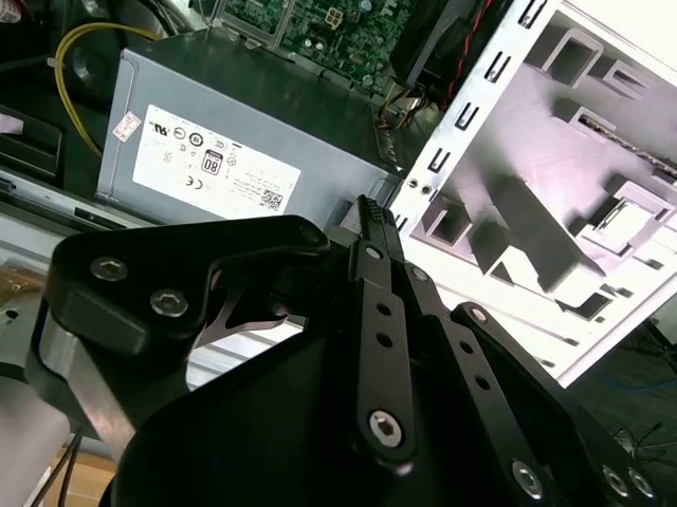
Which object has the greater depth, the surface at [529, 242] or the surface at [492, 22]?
The surface at [529, 242].
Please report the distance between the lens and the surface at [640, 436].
1.909 metres.
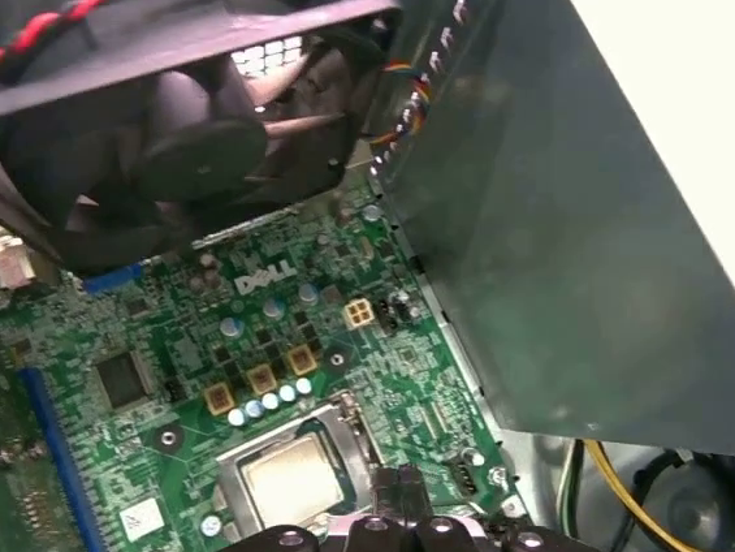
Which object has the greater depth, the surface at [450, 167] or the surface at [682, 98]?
The surface at [450, 167].
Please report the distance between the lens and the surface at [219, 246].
0.228 metres.
